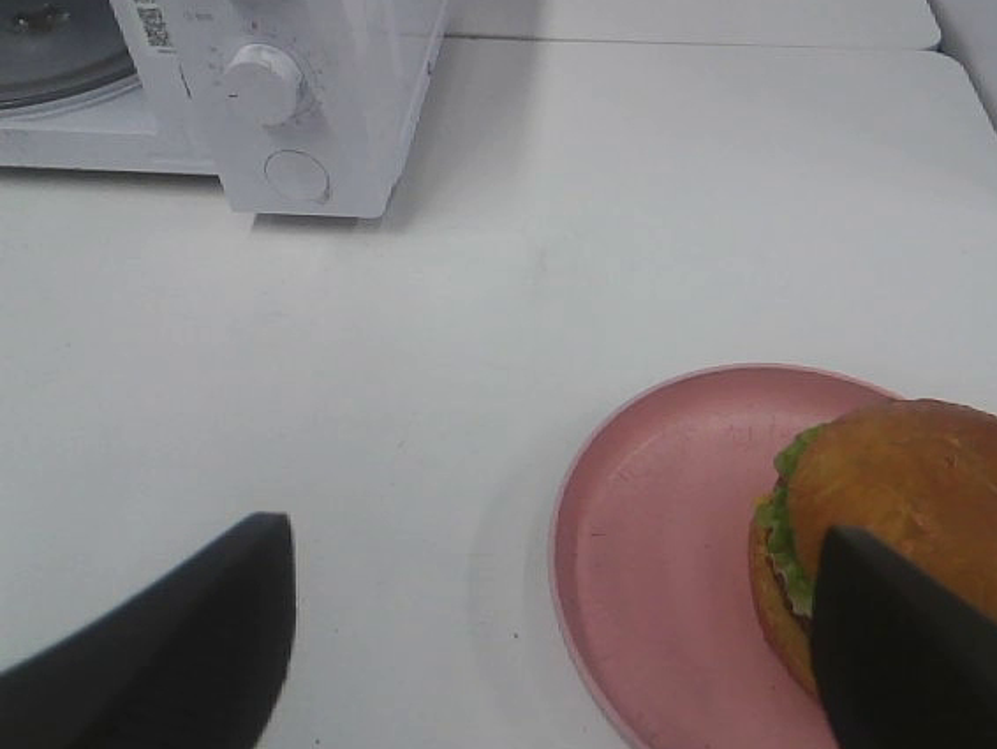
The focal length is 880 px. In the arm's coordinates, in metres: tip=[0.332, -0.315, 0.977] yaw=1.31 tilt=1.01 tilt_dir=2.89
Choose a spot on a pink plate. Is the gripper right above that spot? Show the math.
Pink plate: pixel (661, 563)
Spot straight below the gripper: below the image
Gap right in the image ~ 0.046 m
Gap up in the image ~ 0.110 m
Image right, in the arm's axes = (cos(yaw), sin(yaw)) = (cos(1.31), sin(1.31)) = (0.258, 0.966)
Image up, in the arm's axes = (-sin(yaw), cos(yaw)) = (-0.966, 0.258)
Move = gap right * image right + gap up * image up = 0.046 * (0.258, 0.966) + 0.110 * (-0.966, 0.258) = (-0.094, 0.073) m
Goal = tip + move = (0.332, -0.315) + (-0.094, 0.073) = (0.238, -0.242) m
Length of the move = sqrt((-0.094)**2 + 0.073**2) = 0.119 m
Lined up (within 0.02 m)? 0.119 >= 0.02, so no
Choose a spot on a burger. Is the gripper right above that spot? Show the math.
Burger: pixel (934, 510)
Spot straight below the gripper: below the image
Gap right in the image ~ 0.125 m
Gap up in the image ~ 0.087 m
Image right, in the arm's axes = (cos(yaw), sin(yaw)) = (cos(1.31), sin(1.31)) = (0.258, 0.966)
Image up, in the arm's axes = (-sin(yaw), cos(yaw)) = (-0.966, 0.258)
Move = gap right * image right + gap up * image up = 0.125 * (0.258, 0.966) + 0.087 * (-0.966, 0.258) = (-0.052, 0.143) m
Goal = tip + move = (0.332, -0.315) + (-0.052, 0.143) = (0.280, -0.172) m
Length of the move = sqrt((-0.052)**2 + 0.143**2) = 0.152 m
Lined up (within 0.02 m)? 0.152 >= 0.02, so no
